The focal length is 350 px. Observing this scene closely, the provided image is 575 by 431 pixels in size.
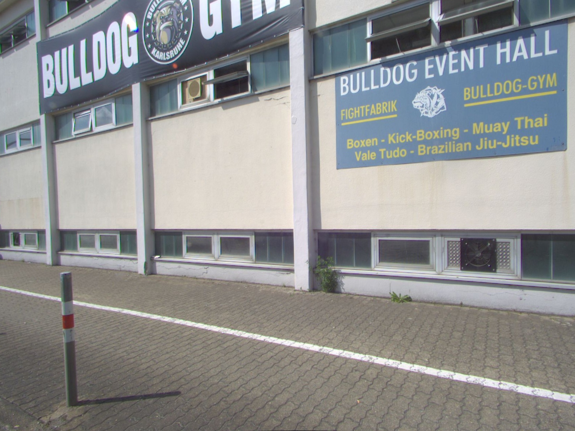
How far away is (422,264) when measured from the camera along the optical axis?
16.5 feet

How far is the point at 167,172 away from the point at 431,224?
5708 millimetres

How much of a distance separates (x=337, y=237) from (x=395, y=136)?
1753 millimetres

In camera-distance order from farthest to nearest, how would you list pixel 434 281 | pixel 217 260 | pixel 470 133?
pixel 217 260 → pixel 434 281 → pixel 470 133

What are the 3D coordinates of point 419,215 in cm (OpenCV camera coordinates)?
(192, 0, 506)

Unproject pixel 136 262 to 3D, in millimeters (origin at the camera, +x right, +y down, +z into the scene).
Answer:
(-3633, 1098, 8602)

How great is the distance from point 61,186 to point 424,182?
10.1 metres

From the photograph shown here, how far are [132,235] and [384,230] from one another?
6.36 metres

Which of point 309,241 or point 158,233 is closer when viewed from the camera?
point 309,241

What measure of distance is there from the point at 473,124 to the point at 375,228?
75.7 inches

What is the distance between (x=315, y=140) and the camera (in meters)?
5.91

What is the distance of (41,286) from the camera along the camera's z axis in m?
7.40

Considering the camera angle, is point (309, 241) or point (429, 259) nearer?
point (429, 259)

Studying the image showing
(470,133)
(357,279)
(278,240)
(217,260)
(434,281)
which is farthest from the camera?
(217,260)

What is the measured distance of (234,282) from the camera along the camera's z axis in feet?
22.7

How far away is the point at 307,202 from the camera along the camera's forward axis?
232 inches

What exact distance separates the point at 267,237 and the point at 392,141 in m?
2.74

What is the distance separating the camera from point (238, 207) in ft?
22.6

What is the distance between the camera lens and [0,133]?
498 inches

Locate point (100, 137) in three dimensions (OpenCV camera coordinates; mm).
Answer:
(-4823, -1952, 9301)

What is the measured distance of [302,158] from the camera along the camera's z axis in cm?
589

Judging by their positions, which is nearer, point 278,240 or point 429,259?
point 429,259

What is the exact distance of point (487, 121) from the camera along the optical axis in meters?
4.55
